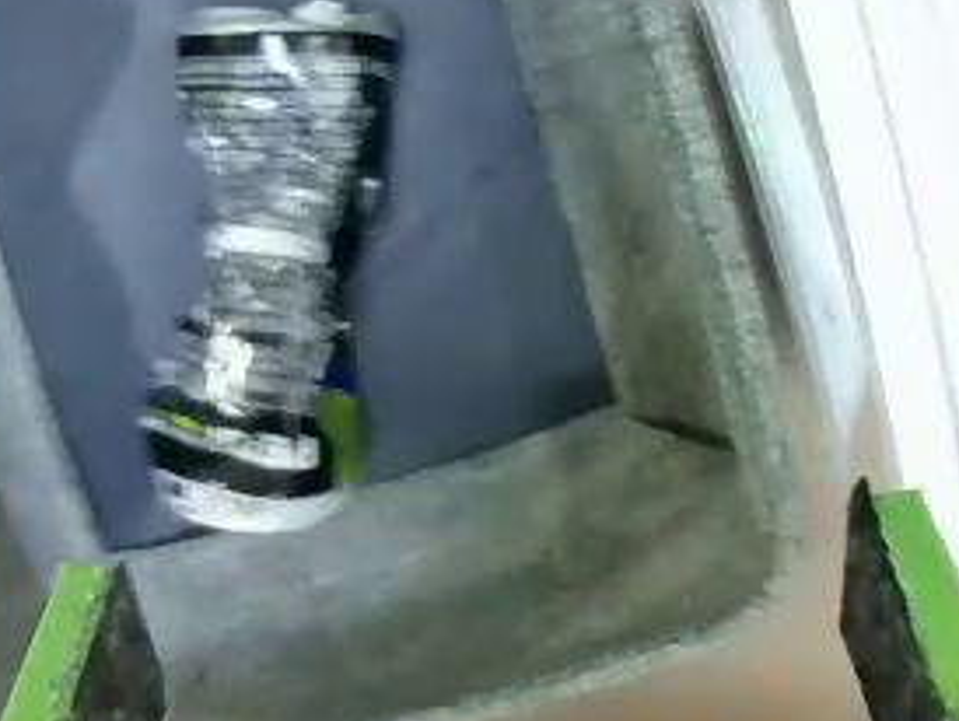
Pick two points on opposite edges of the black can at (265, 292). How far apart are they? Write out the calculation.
True size ≈ 13.2 cm
Opposite edges: (243, 529), (292, 7)
Apparent size = √((292 - 243)² + (529 - 7)²) = 524 px
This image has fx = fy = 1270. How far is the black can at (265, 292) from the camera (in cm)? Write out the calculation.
Depth = focal length · true size / apparent size = 1270 · 13.2 / 524 = 32.0 cm
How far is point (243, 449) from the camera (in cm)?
30.8
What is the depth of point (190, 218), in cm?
35.4
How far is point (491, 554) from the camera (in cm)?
35.5
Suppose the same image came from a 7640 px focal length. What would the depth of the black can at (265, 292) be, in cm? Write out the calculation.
Depth = focal length · true size / apparent size = 7640 · 13.2 / 524 = 192.5 cm
